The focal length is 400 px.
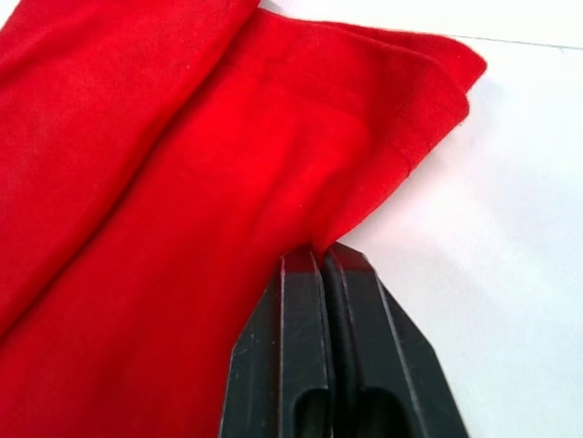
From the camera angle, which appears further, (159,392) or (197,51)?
(197,51)

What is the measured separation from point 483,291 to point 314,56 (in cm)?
7.9

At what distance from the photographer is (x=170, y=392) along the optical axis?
90 millimetres

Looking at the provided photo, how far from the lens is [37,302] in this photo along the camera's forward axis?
10.3 cm

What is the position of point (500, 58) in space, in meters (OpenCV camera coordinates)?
(0.061, -0.047, 0.113)

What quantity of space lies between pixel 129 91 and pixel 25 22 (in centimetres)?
5.4

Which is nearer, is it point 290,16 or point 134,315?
point 134,315

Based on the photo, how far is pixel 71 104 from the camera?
0.127 metres

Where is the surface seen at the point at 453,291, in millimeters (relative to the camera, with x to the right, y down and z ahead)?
(38, 17, 92)

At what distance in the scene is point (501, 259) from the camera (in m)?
0.093

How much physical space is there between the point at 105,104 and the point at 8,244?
0.165ft

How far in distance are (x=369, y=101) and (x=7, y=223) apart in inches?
4.28

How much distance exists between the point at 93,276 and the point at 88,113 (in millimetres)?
55

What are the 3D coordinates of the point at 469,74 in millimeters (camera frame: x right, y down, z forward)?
(48, -39, 104)

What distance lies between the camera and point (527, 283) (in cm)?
9.0

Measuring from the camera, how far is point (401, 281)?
9.3 centimetres

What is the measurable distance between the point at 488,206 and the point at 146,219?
0.291ft

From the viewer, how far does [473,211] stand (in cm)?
9.8

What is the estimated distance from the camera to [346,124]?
0.349 ft

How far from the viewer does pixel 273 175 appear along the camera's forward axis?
4.21 inches
